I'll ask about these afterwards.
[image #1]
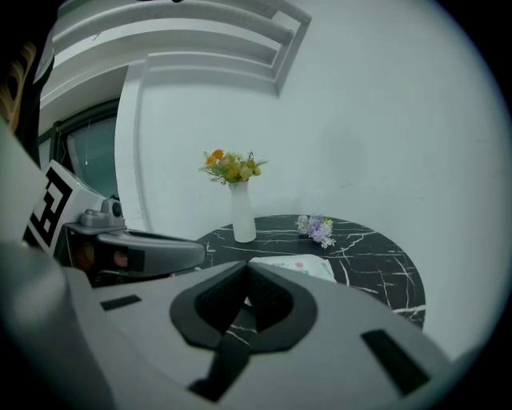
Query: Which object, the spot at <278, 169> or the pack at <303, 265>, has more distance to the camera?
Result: the spot at <278, 169>
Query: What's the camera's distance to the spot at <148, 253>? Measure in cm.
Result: approximately 8.0 cm
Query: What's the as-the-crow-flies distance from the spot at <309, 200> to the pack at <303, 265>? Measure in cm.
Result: approximately 59.4 cm
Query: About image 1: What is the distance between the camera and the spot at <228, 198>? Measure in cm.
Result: approximately 70.0 cm
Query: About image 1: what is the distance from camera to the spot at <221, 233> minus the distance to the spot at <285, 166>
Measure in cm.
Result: approximately -25.8 cm
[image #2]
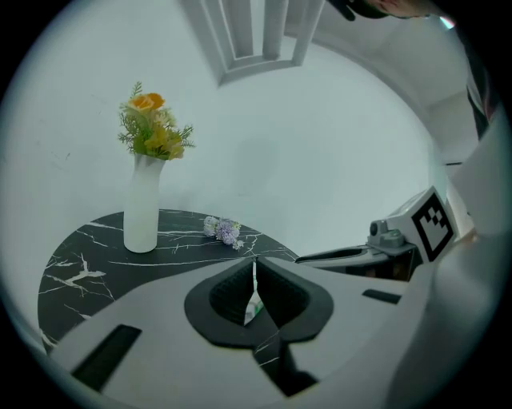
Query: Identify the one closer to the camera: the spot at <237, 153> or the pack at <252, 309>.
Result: the pack at <252, 309>
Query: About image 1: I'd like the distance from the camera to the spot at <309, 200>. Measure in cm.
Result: approximately 74.0 cm
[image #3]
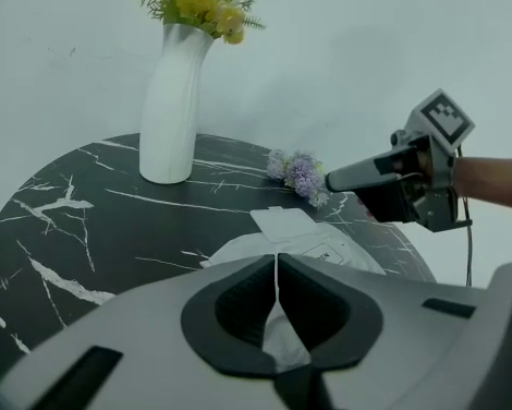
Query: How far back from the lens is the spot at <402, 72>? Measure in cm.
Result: approximately 30.5 cm
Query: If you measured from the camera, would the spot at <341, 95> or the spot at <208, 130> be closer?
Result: the spot at <341, 95>
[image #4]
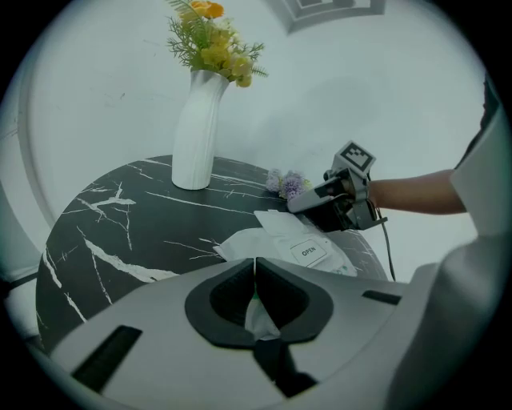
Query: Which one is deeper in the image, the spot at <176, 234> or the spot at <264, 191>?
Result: the spot at <264, 191>
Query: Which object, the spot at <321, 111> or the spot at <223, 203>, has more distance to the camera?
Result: the spot at <321, 111>
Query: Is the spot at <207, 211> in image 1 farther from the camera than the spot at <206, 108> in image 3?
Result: yep
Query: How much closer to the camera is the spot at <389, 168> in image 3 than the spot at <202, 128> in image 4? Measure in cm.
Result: 5.1 cm
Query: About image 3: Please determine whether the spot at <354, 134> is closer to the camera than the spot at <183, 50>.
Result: nope
